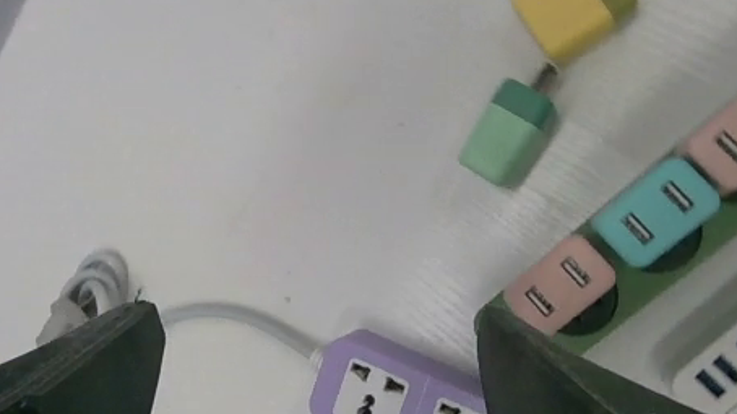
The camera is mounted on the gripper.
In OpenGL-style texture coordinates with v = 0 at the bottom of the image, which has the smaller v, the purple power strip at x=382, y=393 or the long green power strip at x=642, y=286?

The purple power strip.

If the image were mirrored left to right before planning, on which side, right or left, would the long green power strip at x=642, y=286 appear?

Left.

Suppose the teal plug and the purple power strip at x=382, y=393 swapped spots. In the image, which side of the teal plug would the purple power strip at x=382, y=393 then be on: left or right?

Right.

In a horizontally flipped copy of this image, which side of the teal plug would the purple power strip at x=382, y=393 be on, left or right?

Right.

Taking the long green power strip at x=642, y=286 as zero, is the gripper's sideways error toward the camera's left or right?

Left.

